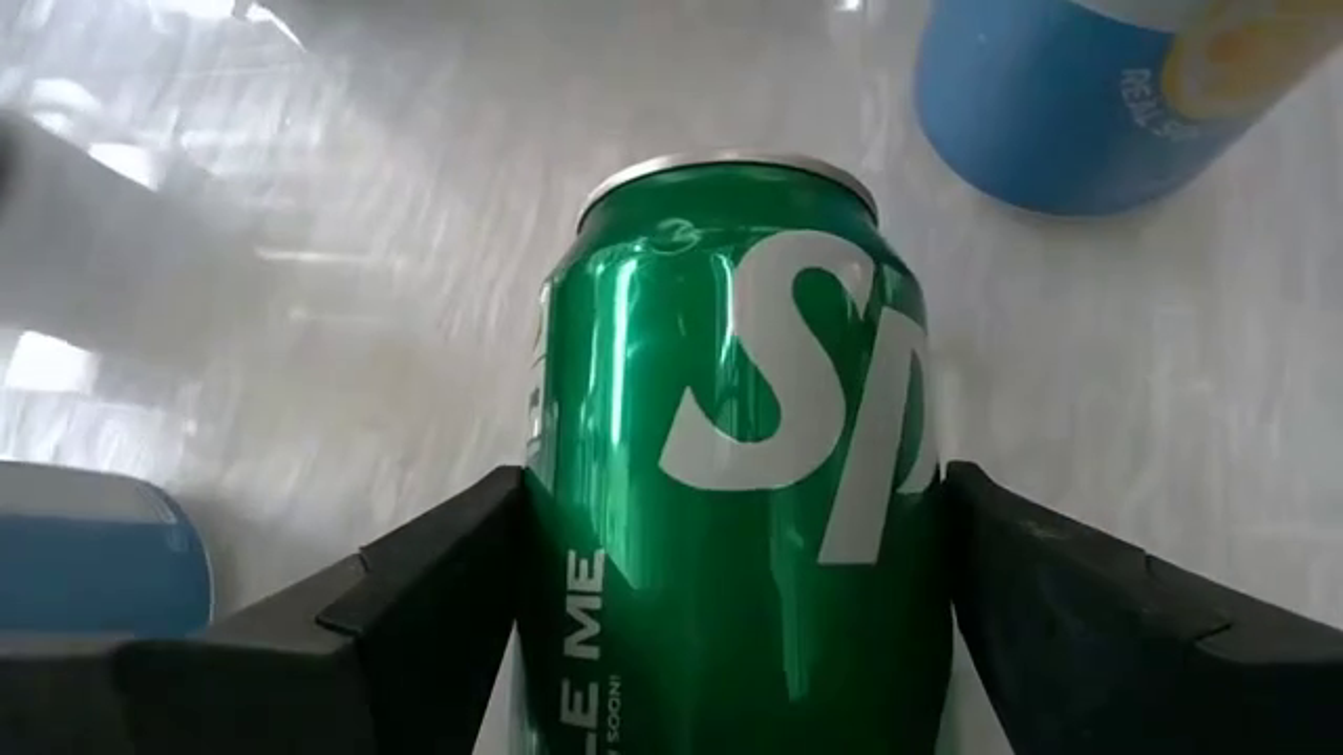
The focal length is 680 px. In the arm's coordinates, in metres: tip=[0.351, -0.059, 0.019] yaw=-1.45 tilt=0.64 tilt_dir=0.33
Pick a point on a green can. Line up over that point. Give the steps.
Green can: at (735, 483)
Spot straight below the gripper: (739, 502)
Offset right in the image ~ 0.002 m
Offset up in the image ~ -0.001 m
Image right, in the arm's axes = (cos(yaw), sin(yaw)) = (cos(-1.45), sin(-1.45)) = (0.121, -0.993)
Image up, in the arm's axes = (-sin(yaw), cos(yaw)) = (0.993, 0.121)
Move = offset right * image right + offset up * image up = 0.002 * (0.121, -0.993) + (-0.001) * (0.993, 0.121) = (-0.001, -0.002) m
New position = tip + move = (0.351, -0.059) + (-0.001, -0.002) = (0.350, -0.061) m
Length of the move = sqrt((-0.001)**2 + (-0.002)**2) = 0.002 m
Lined up already (within 0.02 m)? 0.002 < 0.02, so yes
